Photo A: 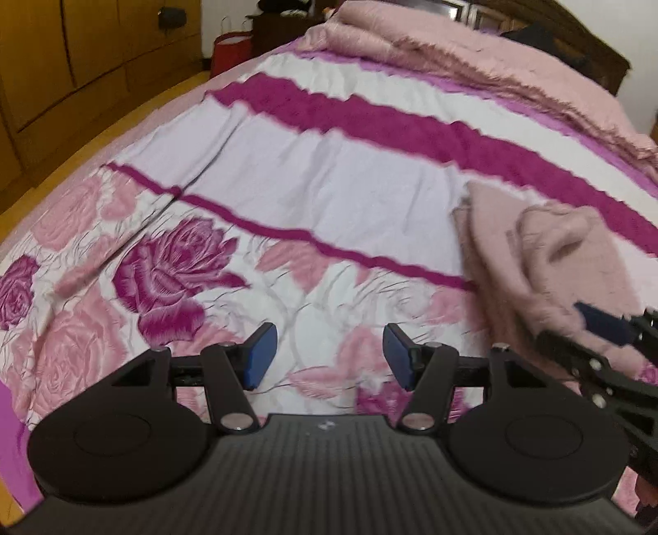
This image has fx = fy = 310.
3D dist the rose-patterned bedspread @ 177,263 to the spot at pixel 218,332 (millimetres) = 82
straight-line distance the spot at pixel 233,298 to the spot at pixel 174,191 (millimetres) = 158
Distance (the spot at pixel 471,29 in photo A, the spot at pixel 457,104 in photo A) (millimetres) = 869
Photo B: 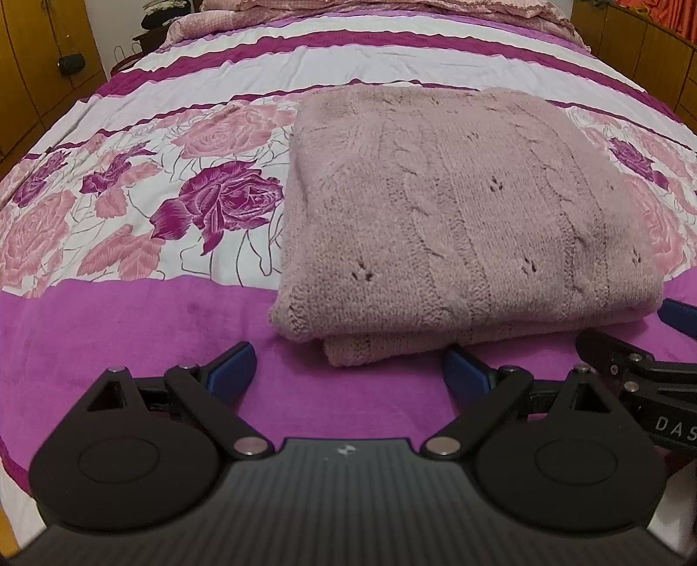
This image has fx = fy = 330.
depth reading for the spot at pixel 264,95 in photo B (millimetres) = 343
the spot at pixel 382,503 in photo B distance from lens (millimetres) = 45
